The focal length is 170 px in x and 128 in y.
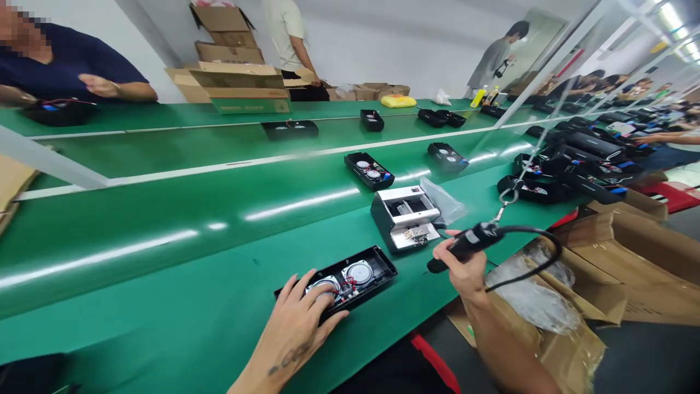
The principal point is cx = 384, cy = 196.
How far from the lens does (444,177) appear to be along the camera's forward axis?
2.744 feet

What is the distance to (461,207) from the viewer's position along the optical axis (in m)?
0.401

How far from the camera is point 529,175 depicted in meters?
0.778

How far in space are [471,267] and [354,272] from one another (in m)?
0.241

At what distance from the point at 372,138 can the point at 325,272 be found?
0.959 metres

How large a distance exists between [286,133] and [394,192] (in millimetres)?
726

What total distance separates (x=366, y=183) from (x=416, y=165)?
350 mm

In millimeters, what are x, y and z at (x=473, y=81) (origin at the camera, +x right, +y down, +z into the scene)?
(1319, -2266, 2549)

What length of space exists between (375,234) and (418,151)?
0.608m

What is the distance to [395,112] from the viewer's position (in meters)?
1.267

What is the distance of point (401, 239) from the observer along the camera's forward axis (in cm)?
41.5

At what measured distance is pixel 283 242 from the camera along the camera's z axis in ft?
1.467

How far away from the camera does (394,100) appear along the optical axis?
1286 millimetres

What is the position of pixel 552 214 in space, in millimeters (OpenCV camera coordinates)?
(674, 95, 686)

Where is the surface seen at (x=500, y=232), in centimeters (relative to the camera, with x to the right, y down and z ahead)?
(14.9, 6.2, 22.1)

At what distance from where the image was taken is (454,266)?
271mm

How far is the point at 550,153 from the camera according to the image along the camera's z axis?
0.961m
